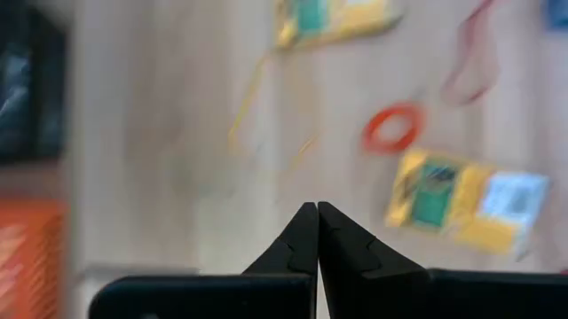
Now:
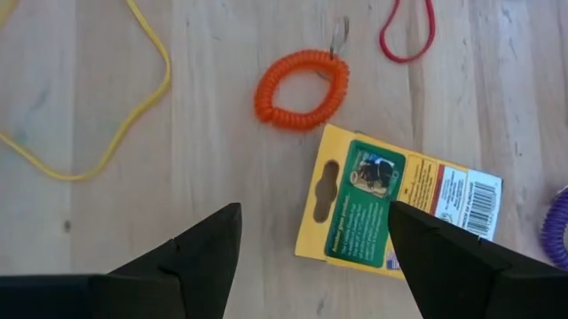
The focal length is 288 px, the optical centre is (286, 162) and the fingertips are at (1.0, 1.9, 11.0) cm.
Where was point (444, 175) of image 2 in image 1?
[490, 181]
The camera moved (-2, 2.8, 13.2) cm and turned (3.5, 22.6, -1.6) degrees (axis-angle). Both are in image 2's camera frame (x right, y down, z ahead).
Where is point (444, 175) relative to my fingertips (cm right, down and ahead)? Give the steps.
In image 1: (490, 181)
Lens distortion: small
With the camera's turn undone = (490, 181) rotated by (-3.5, -22.6, 1.6) degrees = (351, 198)
Parallax in x = 351 - 444 = -93 px
Pixels from centre = 351 - 286 = 65 px
Depth = (focal length * move right - pixels from centre * move ahead) / parallax = (288 * (-2) - 65 * 13.2) / (-93) = (-576 - 858) / (-93) = -1434 / (-93) = 15.4 cm
Right of the camera = (x - centre x) * depth / focal length = (444 - 286) * 15.4 / 288 = 8.4 cm
Down from the camera = (y - centre y) * depth / focal length = (175 - 162) * 15.4 / 288 = 0.7 cm
From the fingertips = (right, down, depth) - fingertips = (8.4, 0.7, 15.4) - (1.0, 1.9, 11.0) = (7.4, -1.2, 4.4) cm
Between the fingers? no
